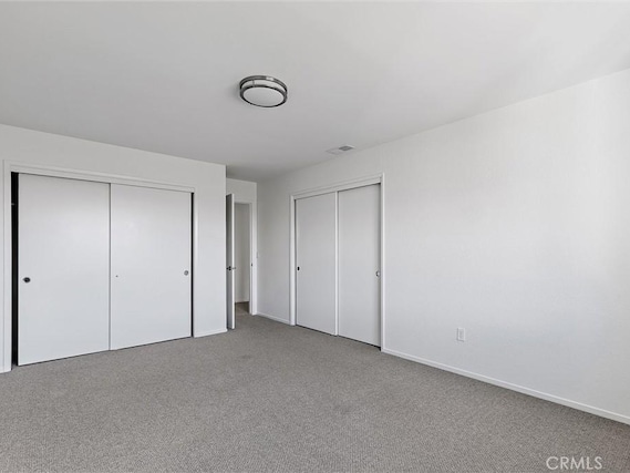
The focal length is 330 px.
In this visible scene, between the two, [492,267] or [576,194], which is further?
[492,267]

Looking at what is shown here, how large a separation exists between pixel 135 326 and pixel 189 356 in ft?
3.12

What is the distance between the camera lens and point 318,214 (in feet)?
16.1

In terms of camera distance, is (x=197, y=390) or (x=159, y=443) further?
(x=197, y=390)

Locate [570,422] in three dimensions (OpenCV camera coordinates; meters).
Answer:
(1.79, 1.30, 2.24)

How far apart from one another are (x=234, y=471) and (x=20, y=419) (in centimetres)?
176

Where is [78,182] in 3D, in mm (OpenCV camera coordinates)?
(-2694, -619, 3911)

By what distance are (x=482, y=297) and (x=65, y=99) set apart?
3961mm

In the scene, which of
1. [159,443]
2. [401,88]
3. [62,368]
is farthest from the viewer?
[62,368]

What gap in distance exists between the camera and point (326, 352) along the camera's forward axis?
3.87 m

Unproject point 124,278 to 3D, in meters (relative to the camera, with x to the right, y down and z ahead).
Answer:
(-2.31, 0.51, 4.16)

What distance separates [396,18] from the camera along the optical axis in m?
1.78

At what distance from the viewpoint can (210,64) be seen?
7.39 feet

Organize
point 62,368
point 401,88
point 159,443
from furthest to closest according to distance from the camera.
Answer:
point 62,368
point 401,88
point 159,443

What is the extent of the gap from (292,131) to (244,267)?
4342 millimetres

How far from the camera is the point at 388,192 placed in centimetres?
384

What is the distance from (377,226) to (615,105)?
95.3 inches

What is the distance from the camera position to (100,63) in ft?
7.46

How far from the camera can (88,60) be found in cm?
224

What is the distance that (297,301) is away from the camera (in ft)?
17.4

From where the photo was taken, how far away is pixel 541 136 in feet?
8.61

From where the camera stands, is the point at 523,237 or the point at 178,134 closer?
the point at 523,237

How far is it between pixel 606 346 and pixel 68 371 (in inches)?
185
